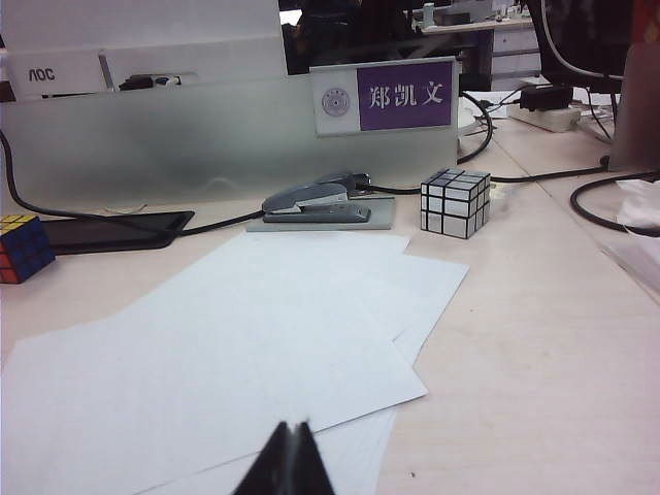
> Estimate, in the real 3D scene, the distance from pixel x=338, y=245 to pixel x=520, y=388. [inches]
10.2 inches.
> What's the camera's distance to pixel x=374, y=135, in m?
0.628 metres.
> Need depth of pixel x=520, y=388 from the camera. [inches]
12.2 inches.
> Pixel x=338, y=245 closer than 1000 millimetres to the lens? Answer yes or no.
Yes.
